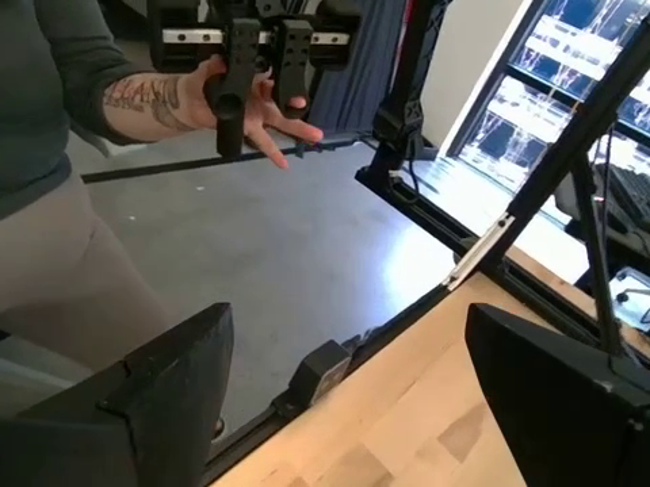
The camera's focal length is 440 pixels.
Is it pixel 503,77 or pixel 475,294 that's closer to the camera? pixel 475,294
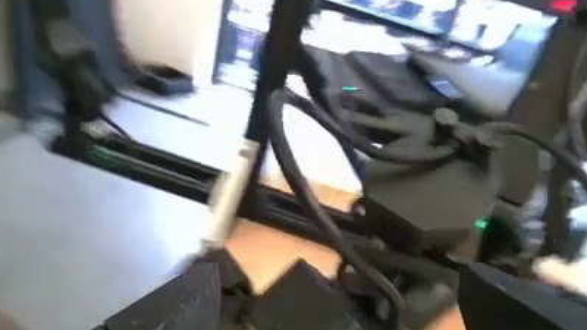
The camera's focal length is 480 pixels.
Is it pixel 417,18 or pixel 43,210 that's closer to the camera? pixel 43,210
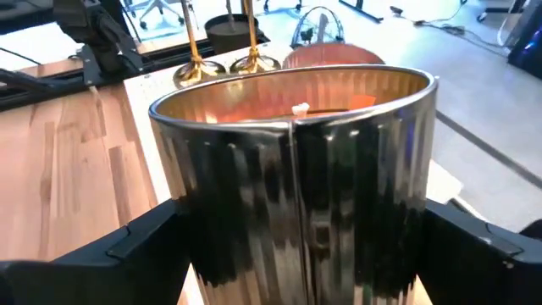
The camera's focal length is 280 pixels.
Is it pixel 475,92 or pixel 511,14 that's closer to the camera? pixel 475,92
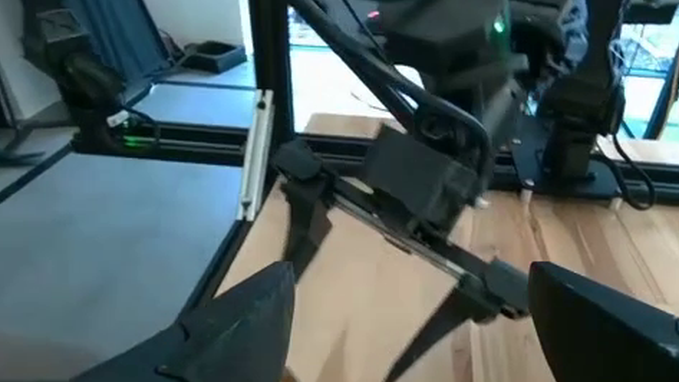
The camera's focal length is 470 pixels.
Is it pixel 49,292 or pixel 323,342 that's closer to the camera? pixel 323,342
